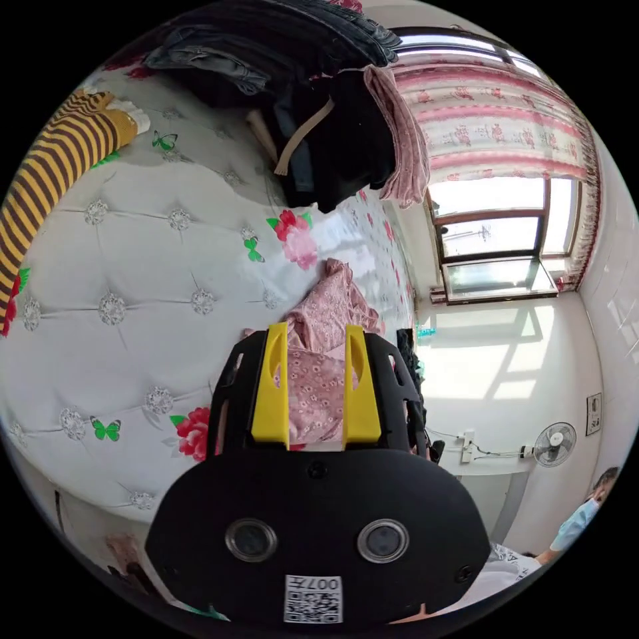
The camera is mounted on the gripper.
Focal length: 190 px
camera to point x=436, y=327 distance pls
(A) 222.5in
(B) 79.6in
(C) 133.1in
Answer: B
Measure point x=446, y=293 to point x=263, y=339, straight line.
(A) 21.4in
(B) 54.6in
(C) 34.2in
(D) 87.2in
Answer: D
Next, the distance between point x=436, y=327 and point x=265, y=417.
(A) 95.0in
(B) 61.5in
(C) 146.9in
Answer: A
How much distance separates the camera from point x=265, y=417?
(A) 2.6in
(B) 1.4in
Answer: A
